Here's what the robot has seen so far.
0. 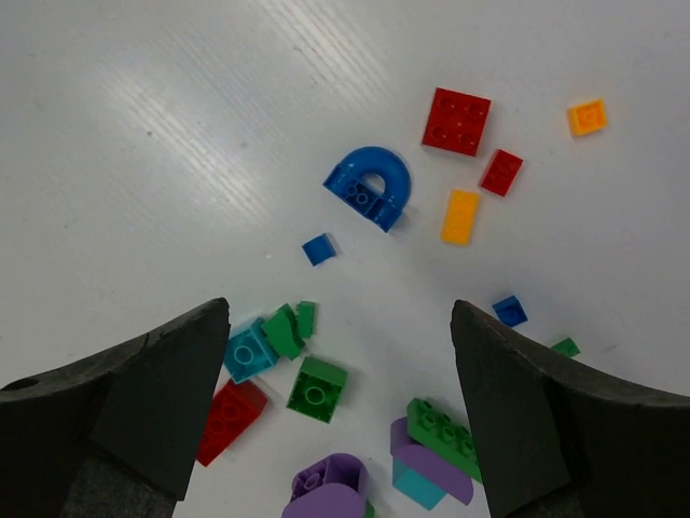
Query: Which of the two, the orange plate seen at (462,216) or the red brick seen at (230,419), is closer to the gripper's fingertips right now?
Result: the orange plate
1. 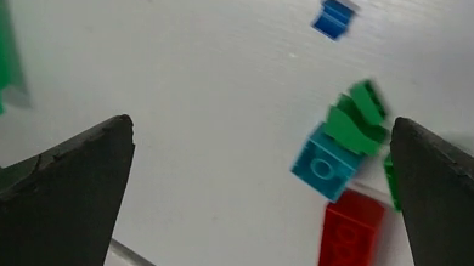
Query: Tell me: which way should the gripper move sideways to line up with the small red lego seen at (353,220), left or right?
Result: right
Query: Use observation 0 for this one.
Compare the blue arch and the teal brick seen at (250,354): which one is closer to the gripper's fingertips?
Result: the blue arch
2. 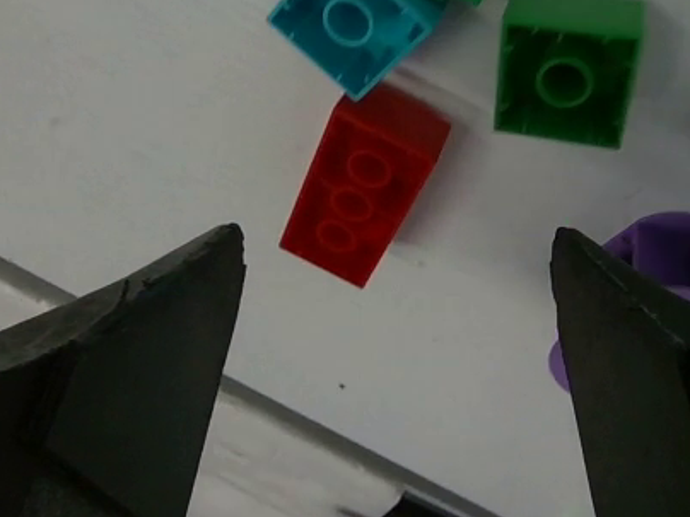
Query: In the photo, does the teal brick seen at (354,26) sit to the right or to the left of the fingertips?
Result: left
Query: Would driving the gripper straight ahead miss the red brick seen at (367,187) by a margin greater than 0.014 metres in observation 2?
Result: yes
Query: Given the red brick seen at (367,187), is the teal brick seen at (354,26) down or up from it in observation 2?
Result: up
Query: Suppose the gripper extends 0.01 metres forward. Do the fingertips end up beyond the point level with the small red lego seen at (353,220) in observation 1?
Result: no
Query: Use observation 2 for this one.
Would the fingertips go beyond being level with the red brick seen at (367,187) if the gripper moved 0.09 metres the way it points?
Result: yes
